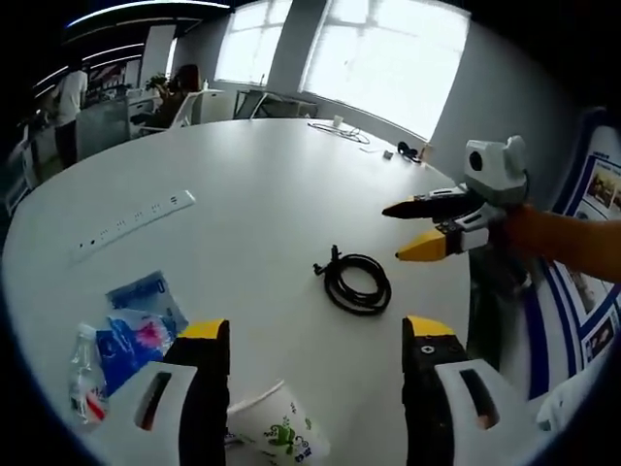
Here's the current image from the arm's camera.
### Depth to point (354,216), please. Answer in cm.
That's 46.7 cm.

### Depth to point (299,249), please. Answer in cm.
That's 34.0 cm.

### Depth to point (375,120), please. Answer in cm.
That's 194.6 cm.

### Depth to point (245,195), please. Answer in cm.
That's 41.7 cm.

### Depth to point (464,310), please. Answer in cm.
That's 31.9 cm.

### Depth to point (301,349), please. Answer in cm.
That's 21.3 cm.

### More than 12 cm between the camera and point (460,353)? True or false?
false

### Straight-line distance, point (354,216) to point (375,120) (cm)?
Roughly 197.4 cm.

